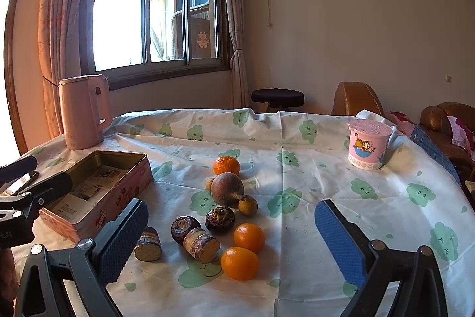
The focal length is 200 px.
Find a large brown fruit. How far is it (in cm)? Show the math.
Pixel: (226, 188)
Endpoints: (210, 189), (243, 189)
Size in the image = 243 - 210 = 33 px
True size ≈ 4.5 cm
Distance from the camera = focal length × true size / size in the image = 200 × 4.5 / 33 = 27.3 cm
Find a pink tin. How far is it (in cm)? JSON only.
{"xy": [370, 136], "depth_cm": 31.6}
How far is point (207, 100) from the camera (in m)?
2.139
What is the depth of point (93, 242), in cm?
6.2
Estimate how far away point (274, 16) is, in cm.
218.8
